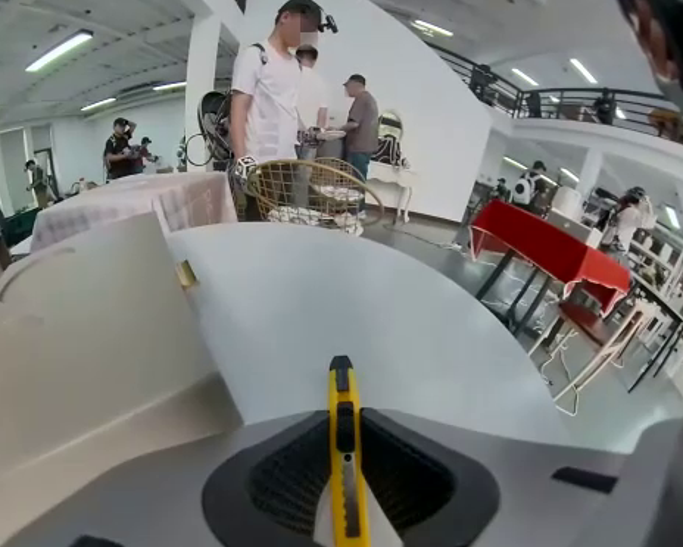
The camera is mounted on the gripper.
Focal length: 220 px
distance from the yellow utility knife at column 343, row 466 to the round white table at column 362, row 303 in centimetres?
12.8 cm.
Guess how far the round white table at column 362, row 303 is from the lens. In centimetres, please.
19.1 cm.
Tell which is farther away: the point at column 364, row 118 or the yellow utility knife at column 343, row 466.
The point at column 364, row 118.
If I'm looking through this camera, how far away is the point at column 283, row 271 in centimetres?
21.8 cm.
